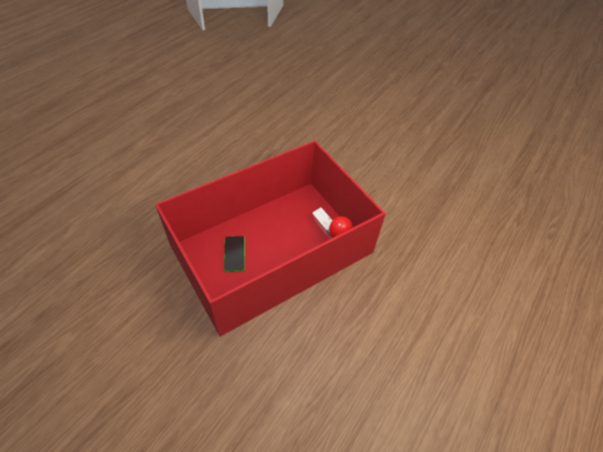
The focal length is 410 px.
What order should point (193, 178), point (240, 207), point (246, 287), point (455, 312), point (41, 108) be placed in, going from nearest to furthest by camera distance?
point (246, 287) < point (455, 312) < point (240, 207) < point (193, 178) < point (41, 108)

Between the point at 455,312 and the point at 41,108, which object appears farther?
the point at 41,108

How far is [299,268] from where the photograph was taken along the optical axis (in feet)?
4.044

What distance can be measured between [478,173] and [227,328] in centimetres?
121.0

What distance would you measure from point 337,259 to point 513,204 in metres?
0.810

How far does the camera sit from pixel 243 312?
1.229m

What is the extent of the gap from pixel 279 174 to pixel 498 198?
0.890m

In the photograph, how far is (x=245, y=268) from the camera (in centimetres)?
140.7

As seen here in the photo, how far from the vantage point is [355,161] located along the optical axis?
5.771 ft

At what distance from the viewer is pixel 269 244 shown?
4.833ft

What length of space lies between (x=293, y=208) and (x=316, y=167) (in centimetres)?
17.9

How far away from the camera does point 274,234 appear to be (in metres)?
1.499

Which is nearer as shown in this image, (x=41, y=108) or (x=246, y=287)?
(x=246, y=287)

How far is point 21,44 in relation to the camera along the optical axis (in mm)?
2206

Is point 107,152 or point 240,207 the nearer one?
point 240,207

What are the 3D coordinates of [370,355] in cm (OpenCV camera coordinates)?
(20.8, 38.9, 124.2)

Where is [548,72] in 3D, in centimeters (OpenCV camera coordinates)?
(134.7, -83.4, 225.2)

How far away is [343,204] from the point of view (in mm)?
1502

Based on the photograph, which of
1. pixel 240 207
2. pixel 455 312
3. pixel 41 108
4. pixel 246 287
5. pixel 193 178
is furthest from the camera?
pixel 41 108

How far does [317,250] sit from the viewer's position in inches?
47.86

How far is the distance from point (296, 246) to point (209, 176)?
48.6 centimetres

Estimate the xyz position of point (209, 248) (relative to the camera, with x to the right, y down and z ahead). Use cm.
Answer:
(-32.3, 7.8, 145.2)

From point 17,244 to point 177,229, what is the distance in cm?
56.3
